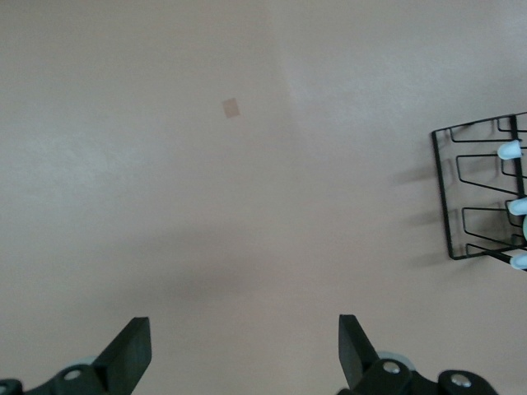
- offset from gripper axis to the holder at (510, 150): Right: 30.6 centimetres; up: 10.4 centimetres.
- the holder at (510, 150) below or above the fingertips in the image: Above.
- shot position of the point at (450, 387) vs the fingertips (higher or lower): Lower.
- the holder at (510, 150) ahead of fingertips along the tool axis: 22.8 centimetres.
